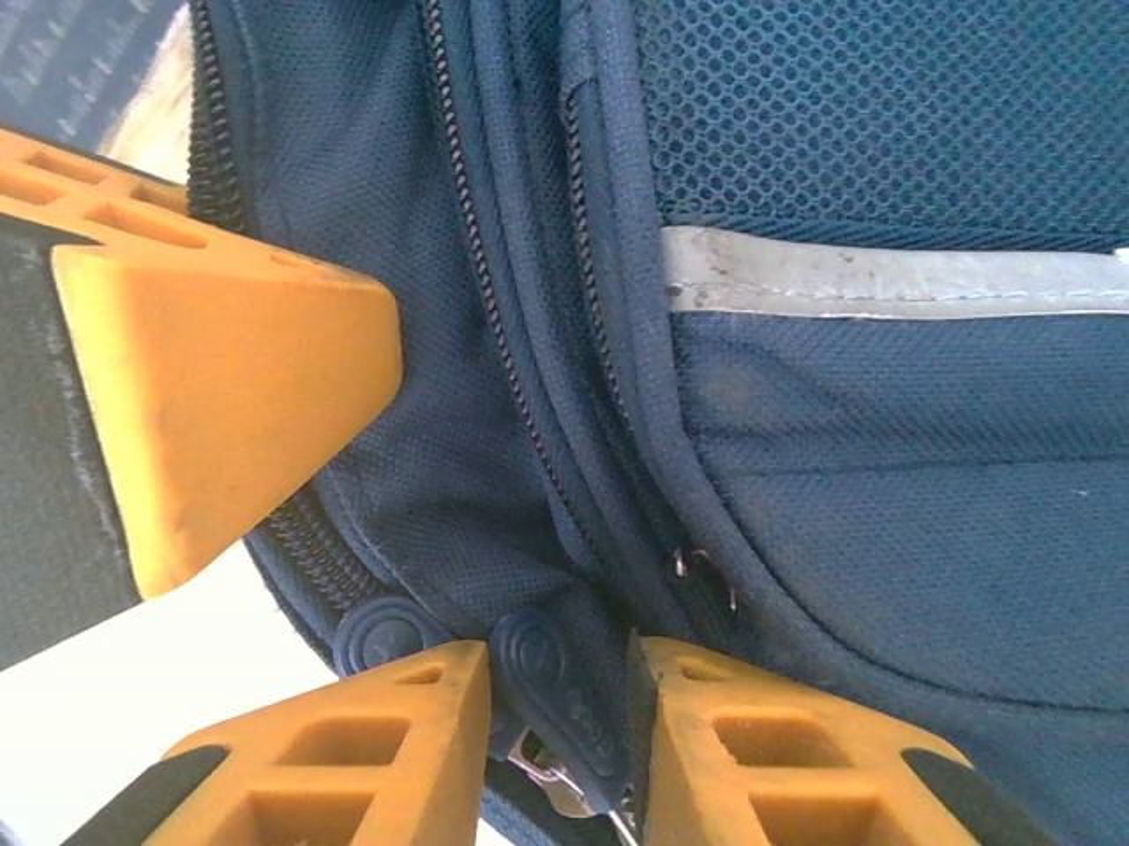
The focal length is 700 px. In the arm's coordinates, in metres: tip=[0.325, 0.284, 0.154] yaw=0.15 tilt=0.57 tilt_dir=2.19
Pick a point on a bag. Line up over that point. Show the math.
Bag: at (759, 281)
Where the gripper would land: (565, 669)
Offset right in the image ≈ 0.025 m
Offset up in the image ≈ 0.048 m
Image right, in the arm's axes = (cos(yaw), sin(yaw)) = (cos(0.15), sin(0.15)) = (0.989, 0.149)
Image up, in the arm's axes = (-sin(yaw), cos(yaw)) = (-0.149, 0.989)
Move = offset right × image right + offset up × image up = 0.025 × (0.989, 0.149) + 0.048 × (-0.149, 0.989) = (0.018, 0.051) m
Goal = tip + move = (0.325, 0.284) + (0.018, 0.051) = (0.343, 0.335) m
Length of the move = √(0.018² + 0.051²) = 0.054 m
Already lined up (within 0.02 m)? 0.054 ≥ 0.02, so no
